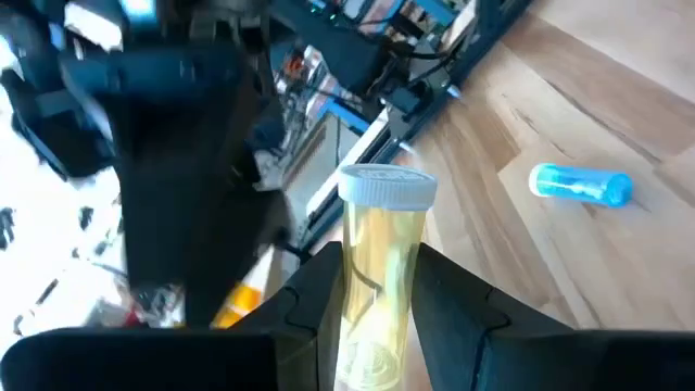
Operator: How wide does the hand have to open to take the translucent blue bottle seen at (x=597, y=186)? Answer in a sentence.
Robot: The true width of the translucent blue bottle seen at (x=597, y=186) is 2.4 cm.
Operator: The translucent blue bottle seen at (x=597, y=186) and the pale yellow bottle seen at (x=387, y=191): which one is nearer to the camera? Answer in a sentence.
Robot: From the camera's viewpoint, the closer of the translucent blue bottle seen at (x=597, y=186) and the pale yellow bottle seen at (x=387, y=191) is the pale yellow bottle.
